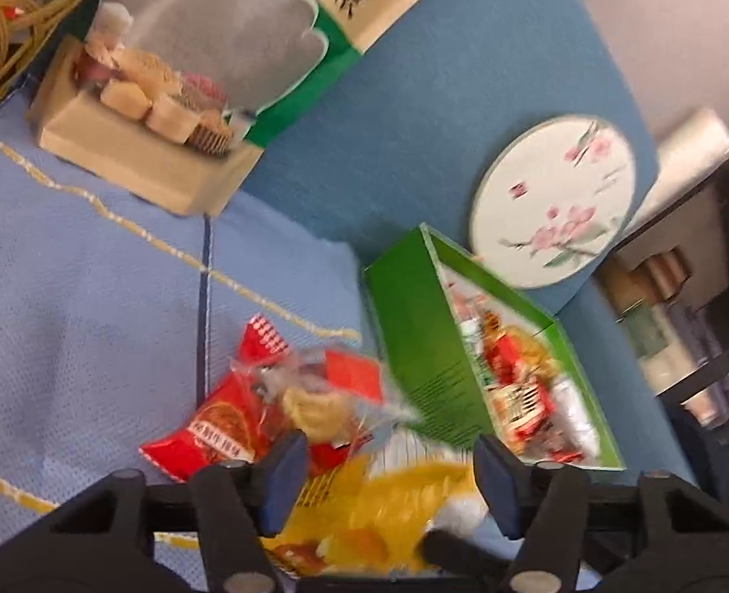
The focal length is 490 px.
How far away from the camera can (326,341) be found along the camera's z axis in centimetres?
31.3

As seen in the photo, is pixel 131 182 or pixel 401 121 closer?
pixel 131 182

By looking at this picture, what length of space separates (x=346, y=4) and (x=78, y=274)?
0.205 meters

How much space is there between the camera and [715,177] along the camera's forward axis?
1.955 feet

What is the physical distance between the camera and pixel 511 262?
48.1 cm

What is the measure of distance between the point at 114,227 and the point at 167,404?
0.098 metres

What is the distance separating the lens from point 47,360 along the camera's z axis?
0.157m

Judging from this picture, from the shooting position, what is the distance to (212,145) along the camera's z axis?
10.06 inches

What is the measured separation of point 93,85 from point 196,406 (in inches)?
6.59

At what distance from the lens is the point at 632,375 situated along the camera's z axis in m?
0.507

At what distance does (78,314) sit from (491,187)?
0.347 m

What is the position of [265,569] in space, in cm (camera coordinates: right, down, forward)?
(-1.5, 4.0, 6.2)

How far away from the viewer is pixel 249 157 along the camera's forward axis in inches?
11.73

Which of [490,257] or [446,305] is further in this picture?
[490,257]

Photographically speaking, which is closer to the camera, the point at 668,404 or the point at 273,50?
the point at 273,50

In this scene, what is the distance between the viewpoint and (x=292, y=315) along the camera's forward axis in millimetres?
304

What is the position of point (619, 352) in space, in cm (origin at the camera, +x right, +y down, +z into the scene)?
(30.7, 6.5, 52.5)

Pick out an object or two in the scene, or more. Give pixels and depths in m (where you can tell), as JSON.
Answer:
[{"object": "pale blue quilted cloth", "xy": [21, 305], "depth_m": 0.158}, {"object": "red packet", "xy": [213, 436], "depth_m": 0.177}, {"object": "clear-wrapped biscuit", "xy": [314, 397]}]
